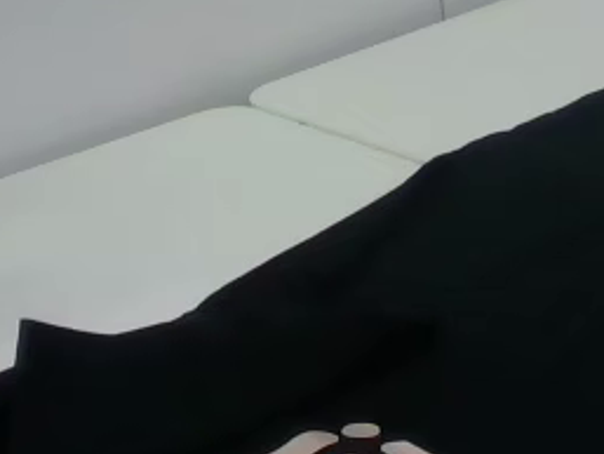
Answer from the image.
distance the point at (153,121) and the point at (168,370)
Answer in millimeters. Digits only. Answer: 368
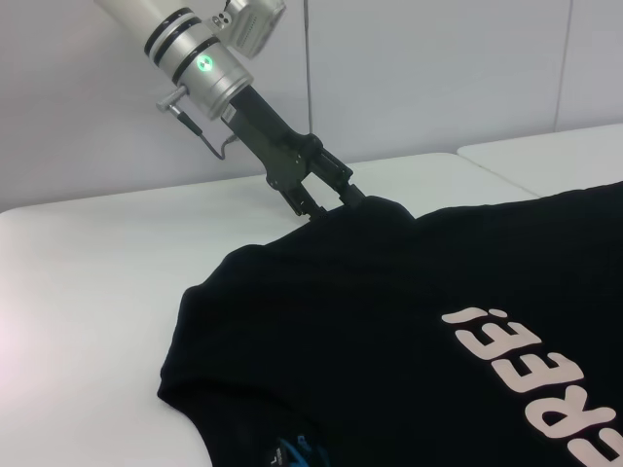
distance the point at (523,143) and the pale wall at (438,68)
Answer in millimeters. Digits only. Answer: 169
